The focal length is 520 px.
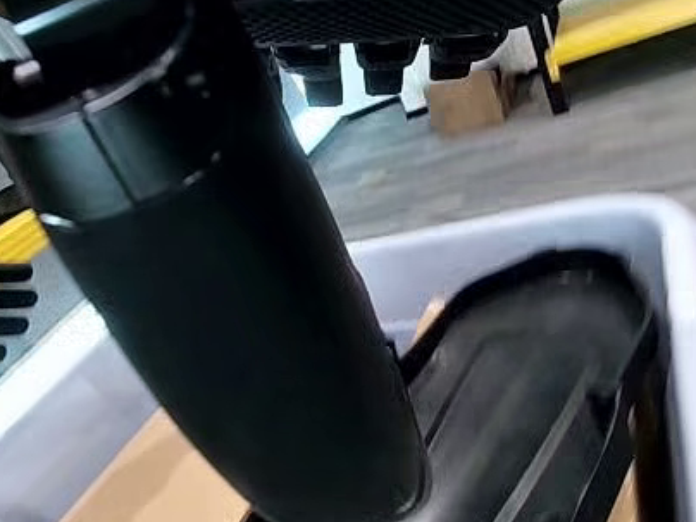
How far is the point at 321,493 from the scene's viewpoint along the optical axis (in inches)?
3.78

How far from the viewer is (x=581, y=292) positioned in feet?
1.146

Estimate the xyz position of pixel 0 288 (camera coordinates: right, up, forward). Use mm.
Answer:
(-250, -19, 369)

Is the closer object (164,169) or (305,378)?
(164,169)

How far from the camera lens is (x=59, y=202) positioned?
0.060 meters

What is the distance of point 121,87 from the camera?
55mm

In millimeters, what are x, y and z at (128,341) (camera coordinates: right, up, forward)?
(-31, -11, 73)

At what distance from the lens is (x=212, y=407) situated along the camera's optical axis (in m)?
0.079

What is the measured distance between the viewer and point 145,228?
0.202ft

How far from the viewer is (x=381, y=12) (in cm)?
7.2

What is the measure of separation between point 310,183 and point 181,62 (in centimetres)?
2.6

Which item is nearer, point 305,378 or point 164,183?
point 164,183

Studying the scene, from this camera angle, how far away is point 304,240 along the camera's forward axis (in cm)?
7.3

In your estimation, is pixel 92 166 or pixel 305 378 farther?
pixel 305 378

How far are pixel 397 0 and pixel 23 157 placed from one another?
5.0 cm

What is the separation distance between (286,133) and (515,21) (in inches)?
1.45

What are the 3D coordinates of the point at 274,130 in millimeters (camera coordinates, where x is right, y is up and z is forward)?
(-10, 17, 68)

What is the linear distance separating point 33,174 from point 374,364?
0.194 feet

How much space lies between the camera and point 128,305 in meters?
0.068

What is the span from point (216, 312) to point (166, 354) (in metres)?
0.010
